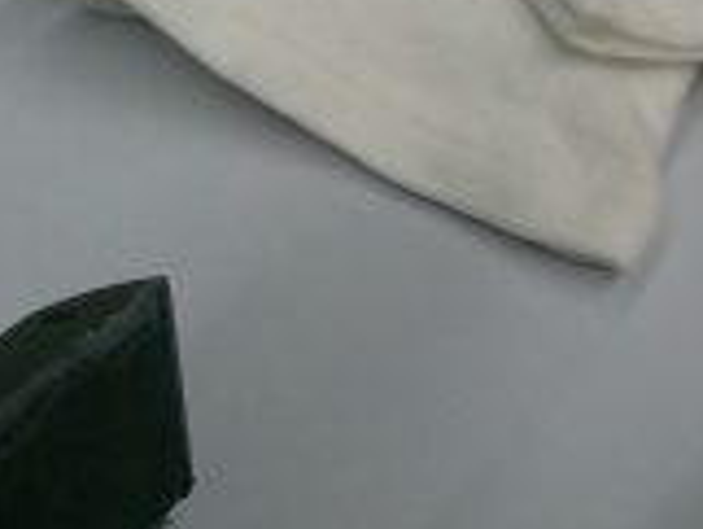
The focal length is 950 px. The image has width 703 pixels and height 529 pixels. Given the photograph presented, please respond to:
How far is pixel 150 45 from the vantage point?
7.77 inches

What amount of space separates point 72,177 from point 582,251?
91mm

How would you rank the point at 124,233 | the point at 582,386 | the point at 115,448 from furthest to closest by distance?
the point at 124,233, the point at 582,386, the point at 115,448

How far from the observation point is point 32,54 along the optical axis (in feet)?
0.646

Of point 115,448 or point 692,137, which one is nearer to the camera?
point 115,448

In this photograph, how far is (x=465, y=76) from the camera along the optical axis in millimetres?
185

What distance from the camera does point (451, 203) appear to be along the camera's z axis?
17.4 centimetres

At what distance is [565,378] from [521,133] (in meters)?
0.053

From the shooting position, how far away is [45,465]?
71 mm

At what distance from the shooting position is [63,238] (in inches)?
6.82

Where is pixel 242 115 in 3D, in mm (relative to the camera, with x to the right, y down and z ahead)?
(-19, -28, 187)

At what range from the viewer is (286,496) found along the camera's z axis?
0.146m

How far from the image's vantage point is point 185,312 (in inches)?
6.47

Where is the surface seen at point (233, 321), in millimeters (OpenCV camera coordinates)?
(-18, 9, 163)

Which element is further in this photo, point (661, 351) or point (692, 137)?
point (692, 137)

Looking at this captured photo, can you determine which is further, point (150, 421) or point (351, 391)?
point (351, 391)

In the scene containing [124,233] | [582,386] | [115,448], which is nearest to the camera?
[115,448]

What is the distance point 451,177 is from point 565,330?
3.7 centimetres

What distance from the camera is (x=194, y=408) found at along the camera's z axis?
6.03 inches

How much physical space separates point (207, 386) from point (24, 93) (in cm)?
7.2

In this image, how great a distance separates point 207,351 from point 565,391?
58 mm

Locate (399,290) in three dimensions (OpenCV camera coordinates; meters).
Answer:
(0.009, 0.004, 0.165)
